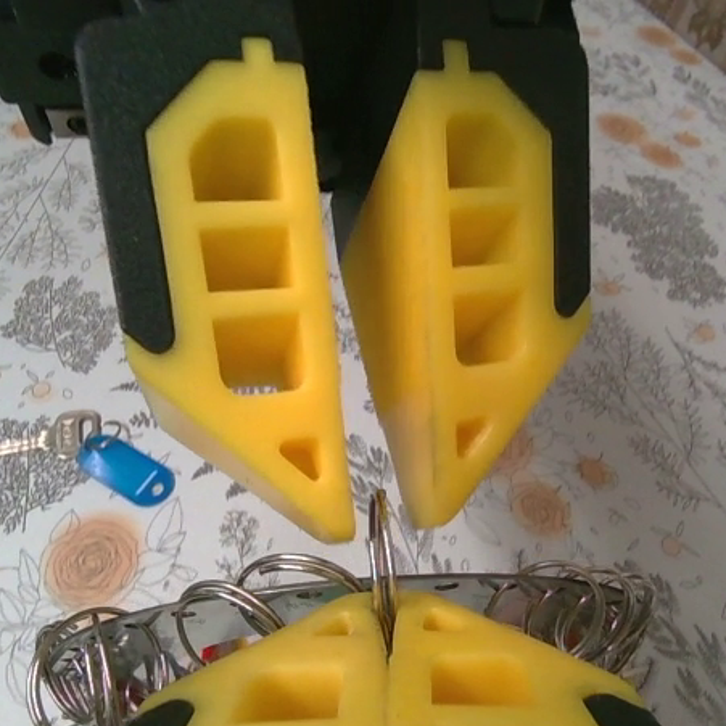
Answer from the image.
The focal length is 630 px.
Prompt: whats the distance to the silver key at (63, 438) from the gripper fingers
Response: 0.256m.

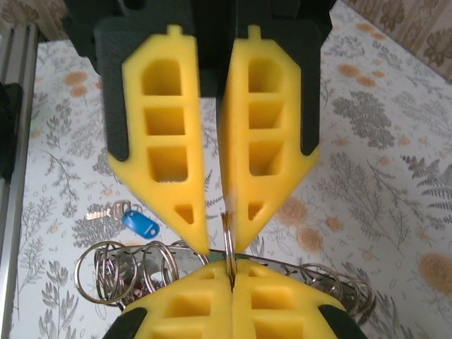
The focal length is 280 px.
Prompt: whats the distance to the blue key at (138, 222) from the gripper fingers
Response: 0.252m.

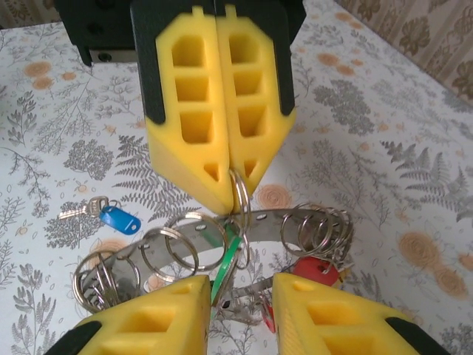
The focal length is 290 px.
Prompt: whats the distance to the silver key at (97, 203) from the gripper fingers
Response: 0.289m.

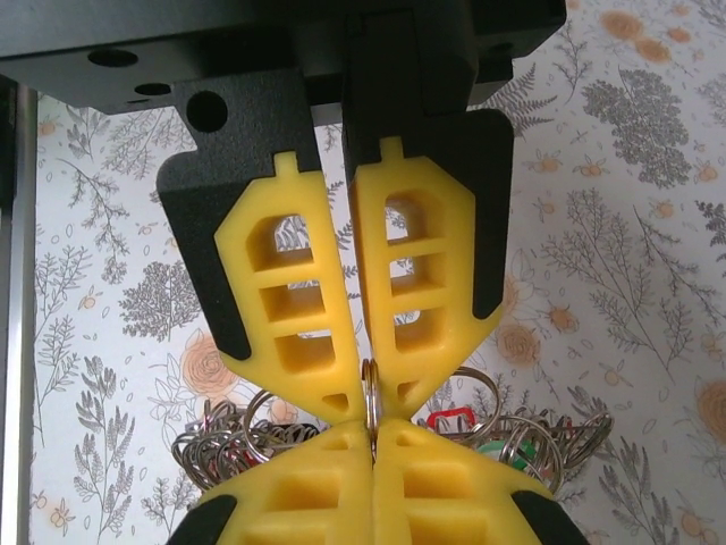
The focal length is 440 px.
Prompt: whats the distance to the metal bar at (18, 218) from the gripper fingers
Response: 0.365m.

